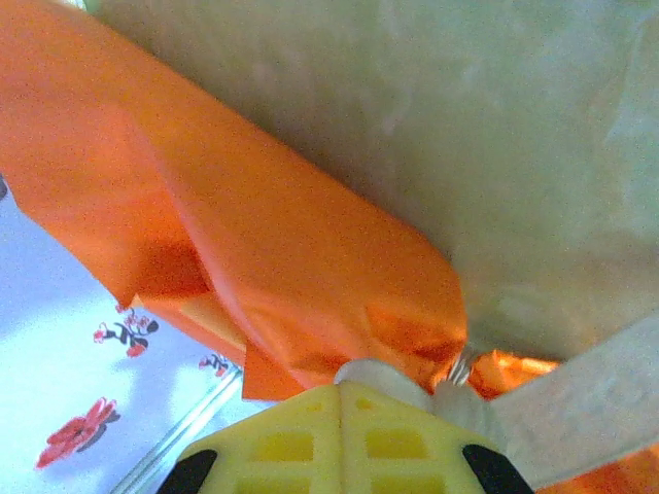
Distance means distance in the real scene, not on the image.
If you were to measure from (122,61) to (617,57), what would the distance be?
0.140 m

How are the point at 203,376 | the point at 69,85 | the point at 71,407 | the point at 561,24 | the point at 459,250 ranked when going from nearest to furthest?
the point at 561,24
the point at 69,85
the point at 459,250
the point at 71,407
the point at 203,376

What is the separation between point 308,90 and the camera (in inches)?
6.02

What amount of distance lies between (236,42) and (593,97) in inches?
5.12

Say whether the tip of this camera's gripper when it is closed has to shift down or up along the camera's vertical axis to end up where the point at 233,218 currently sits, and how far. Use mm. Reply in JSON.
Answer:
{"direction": "up", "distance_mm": 45}

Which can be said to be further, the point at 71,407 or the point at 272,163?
the point at 71,407

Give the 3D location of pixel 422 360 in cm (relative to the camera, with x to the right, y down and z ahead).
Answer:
(2.9, 3.6, 12.7)

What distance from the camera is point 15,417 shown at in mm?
496

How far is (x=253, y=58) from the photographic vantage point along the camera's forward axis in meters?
0.161

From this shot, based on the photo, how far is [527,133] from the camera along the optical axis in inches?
4.26

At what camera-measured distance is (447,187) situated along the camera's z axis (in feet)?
0.459

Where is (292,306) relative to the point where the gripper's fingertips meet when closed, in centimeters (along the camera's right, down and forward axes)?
(-1.3, -2.1, 1.7)

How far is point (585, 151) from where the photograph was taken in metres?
0.102

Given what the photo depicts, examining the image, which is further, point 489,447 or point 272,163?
point 272,163

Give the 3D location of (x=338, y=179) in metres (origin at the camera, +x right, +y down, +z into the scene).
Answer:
(0.003, -0.030, 0.177)

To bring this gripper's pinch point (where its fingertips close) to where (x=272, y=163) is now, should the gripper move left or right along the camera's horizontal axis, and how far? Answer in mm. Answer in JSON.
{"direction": "left", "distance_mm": 21}

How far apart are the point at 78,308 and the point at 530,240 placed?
1.740 feet

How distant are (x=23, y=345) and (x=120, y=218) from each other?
432mm

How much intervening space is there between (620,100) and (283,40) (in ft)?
0.352

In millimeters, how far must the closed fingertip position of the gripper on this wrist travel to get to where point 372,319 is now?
30

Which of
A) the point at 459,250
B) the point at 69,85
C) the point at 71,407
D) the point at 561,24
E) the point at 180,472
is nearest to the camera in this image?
the point at 180,472

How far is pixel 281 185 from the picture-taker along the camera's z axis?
0.403 ft

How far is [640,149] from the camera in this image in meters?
0.093

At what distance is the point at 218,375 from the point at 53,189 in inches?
29.00

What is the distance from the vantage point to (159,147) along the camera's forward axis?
0.379 ft

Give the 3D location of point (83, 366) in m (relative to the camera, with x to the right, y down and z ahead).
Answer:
(-0.338, 0.162, 0.539)
